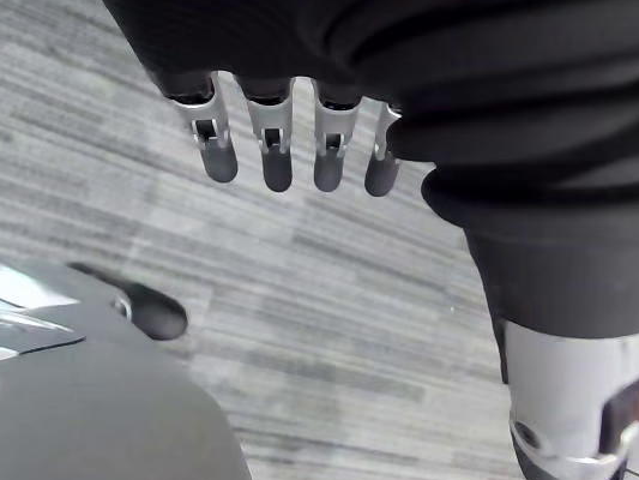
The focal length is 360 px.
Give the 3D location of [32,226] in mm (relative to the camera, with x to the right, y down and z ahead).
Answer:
(-393, -19, 479)

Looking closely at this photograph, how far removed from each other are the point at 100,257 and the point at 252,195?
0.803 ft

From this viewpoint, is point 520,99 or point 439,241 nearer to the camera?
point 520,99

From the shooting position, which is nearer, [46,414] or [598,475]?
[598,475]

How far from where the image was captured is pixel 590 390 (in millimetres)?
74

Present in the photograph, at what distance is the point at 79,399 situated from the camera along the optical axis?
0.542ft

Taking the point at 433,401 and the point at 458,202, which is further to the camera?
the point at 433,401

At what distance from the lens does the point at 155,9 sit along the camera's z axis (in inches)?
2.73

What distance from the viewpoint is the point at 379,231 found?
684 millimetres

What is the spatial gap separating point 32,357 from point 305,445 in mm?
535

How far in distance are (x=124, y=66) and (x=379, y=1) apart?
600 mm

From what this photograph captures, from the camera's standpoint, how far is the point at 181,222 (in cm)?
55.2

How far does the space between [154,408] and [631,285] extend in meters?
0.197

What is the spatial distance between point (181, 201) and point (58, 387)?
41.1 cm

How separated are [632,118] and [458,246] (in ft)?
2.460

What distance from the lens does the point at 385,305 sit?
687 mm

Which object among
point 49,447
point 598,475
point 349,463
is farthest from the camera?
point 349,463

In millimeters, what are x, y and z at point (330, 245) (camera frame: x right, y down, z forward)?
(19, 10, 646)

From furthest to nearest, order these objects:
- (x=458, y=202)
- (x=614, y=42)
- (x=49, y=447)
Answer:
(x=49, y=447) → (x=458, y=202) → (x=614, y=42)

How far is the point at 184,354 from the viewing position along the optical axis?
1.806 ft

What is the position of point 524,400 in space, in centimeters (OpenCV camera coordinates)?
(5.0, 3.9, 8.7)

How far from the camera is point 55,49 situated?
48.9 centimetres

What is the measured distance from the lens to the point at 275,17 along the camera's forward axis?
0.066 meters
